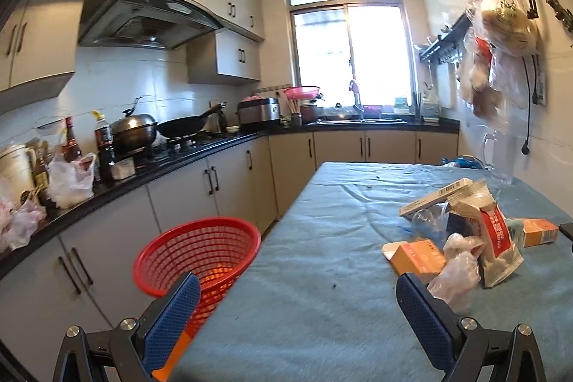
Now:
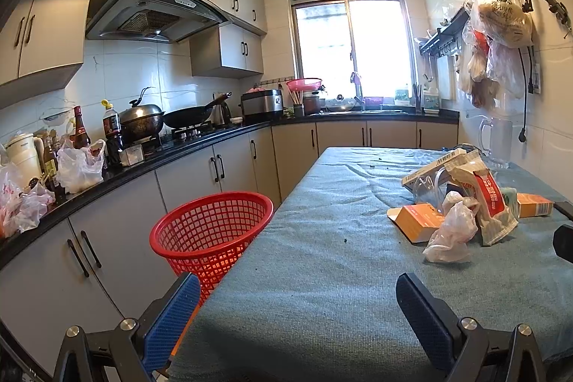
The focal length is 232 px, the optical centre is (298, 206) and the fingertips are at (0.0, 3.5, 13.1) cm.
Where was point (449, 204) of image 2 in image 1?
[451, 249]
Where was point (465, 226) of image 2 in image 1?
[467, 279]
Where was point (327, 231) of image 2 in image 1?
[315, 273]
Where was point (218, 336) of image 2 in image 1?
out of view
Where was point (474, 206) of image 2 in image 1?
[478, 247]
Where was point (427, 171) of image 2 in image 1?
[427, 202]
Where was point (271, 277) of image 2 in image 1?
[251, 329]
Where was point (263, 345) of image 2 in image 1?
out of view
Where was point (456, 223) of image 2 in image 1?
[458, 277]
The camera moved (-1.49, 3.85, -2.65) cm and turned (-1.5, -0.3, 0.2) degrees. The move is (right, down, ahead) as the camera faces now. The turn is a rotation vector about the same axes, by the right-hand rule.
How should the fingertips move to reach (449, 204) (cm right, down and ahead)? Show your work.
Match in image 1: (451, 249)
Lens distortion: too large to triangulate
Depth ~ 21.4 cm
Right of the camera ~ 16.5 cm
Down from the camera ~ -0.2 cm
From the fingertips = (right, down, depth) - fingertips = (16.5, -0.2, 21.4) - (0.0, 3.5, 13.1) = (16.5, -3.7, 8.3) cm
Between the fingers? no
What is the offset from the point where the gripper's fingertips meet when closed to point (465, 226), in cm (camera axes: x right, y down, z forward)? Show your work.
Match in image 1: (467, 279)
Lens distortion: too large to triangulate
Depth ~ 17.9 cm
Right of the camera ~ 16.0 cm
Down from the camera ~ 1.9 cm
From the fingertips = (right, down, depth) - fingertips = (16.0, 1.9, 17.9) - (0.0, 3.5, 13.1) = (16.0, -1.6, 4.8) cm
Between the fingers? no
